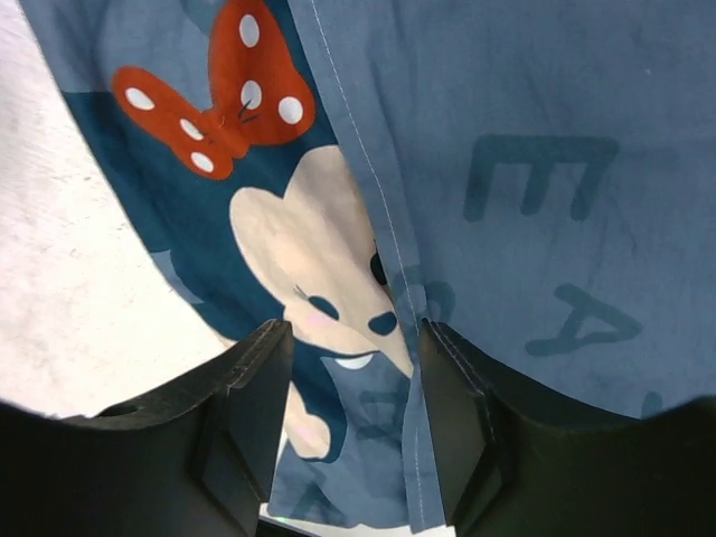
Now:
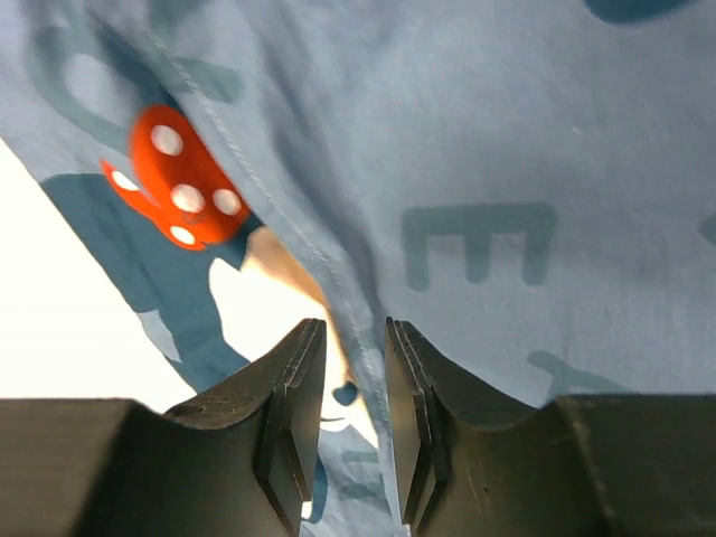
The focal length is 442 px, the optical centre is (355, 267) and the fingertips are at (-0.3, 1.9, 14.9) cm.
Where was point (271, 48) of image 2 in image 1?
out of view
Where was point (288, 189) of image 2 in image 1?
[365, 97]
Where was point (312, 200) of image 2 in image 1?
[385, 113]
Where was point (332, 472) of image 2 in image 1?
[351, 414]
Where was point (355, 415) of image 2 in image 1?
[390, 345]
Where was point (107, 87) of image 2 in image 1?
out of view
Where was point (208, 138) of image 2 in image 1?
[303, 28]
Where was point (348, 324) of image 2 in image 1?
[393, 257]
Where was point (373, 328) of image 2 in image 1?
[419, 266]
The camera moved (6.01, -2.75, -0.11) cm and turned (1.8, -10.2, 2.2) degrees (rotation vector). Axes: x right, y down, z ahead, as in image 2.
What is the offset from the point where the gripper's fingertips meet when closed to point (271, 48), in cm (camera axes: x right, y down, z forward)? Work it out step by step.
Match in image 1: out of view, so can't triangulate
Estimated depth ≈ 13.6 cm
Right of the camera = (x - centre x) × depth / focal length = (271 - 355) × 13.6 / 442 = -2.6 cm
Down from the camera = (y - centre y) × depth / focal length = (48 - 267) × 13.6 / 442 = -6.7 cm
Offset = (right, down, depth) - fingertips = (-2.6, -6.7, 13.6) - (-0.3, 1.9, 14.9) = (-2.3, -8.6, -1.3) cm
If I closed now, would that point be between the fingertips? no
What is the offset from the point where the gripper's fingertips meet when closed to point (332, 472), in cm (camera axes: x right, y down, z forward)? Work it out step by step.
Match in image 1: (351, 414)
Lens distortion: small
With the camera's turn undone = (351, 414) rotated by (-1.8, 10.2, -2.2) degrees = (437, 431)
Parallax in x = 437 - 332 = 105 px
Pixels from centre = 437 - 355 = 82 px
Depth = (focal length × move right - pixels from centre × move ahead) / parallax = (442 × 6.01 - 82 × (-0.11)) / 105 = (2656.42 - (-9.02)) / 105 = 2665.44 / 105 = 25.4 cm
Right of the camera = (x - centre x) × depth / focal length = (332 - 355) × 25.4 / 442 = -1.3 cm
Down from the camera = (y - centre y) × depth / focal length = (472 - 267) × 25.4 / 442 = 11.8 cm
Offset = (right, down, depth) - fingertips = (-1.3, 11.8, 25.4) - (-0.3, 1.9, 14.9) = (-1.0, 9.9, 10.5) cm
If I closed now, would that point be between the fingertips? no
